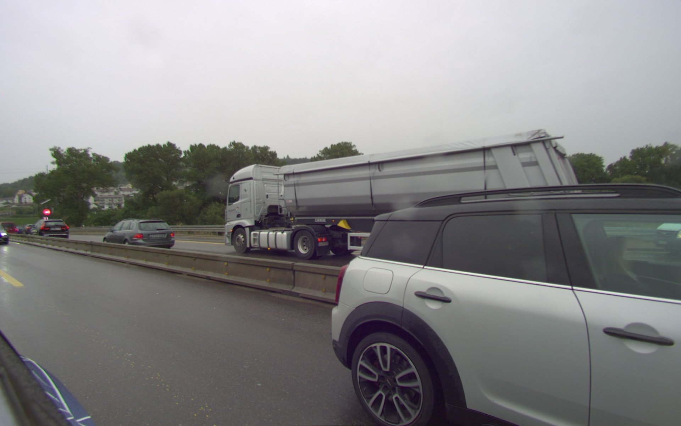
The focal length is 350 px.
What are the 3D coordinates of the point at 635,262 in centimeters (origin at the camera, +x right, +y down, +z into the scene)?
(140, 23, 165)

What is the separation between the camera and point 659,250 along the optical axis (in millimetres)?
2584

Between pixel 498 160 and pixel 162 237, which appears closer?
pixel 498 160

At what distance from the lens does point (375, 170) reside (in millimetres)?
10284

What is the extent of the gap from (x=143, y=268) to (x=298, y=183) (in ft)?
17.8

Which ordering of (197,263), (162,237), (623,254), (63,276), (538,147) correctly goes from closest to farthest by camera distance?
(623,254) < (538,147) < (197,263) < (63,276) < (162,237)

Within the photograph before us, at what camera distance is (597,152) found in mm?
6960

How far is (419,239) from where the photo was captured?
241 cm

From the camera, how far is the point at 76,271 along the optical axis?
10.3 metres

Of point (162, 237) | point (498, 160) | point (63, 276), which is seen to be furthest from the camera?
point (162, 237)

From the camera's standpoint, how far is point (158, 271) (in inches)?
389

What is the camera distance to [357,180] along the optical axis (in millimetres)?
10732

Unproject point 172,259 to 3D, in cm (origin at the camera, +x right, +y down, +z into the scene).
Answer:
(-444, 126, 964)

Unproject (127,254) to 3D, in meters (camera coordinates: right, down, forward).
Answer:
(-6.89, 1.38, 11.72)

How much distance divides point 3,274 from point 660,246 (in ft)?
45.8

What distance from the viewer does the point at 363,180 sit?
34.7ft

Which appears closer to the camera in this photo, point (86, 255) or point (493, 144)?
point (493, 144)

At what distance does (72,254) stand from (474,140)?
17.1m

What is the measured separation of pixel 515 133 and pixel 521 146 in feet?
1.03

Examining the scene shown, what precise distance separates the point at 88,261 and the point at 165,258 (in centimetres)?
512

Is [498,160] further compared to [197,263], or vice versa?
[197,263]

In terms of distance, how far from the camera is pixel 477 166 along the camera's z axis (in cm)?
861

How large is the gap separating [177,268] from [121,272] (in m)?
2.03
